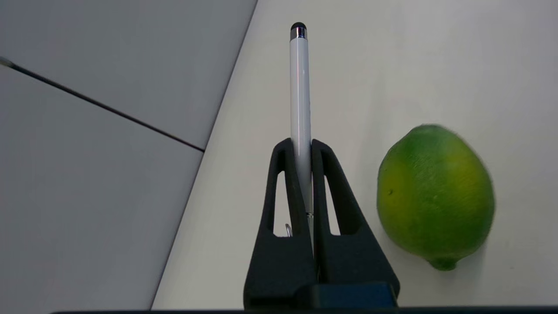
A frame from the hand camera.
**how wide would u say the lime at pixel (435,195) is**
2.7 inches or so.

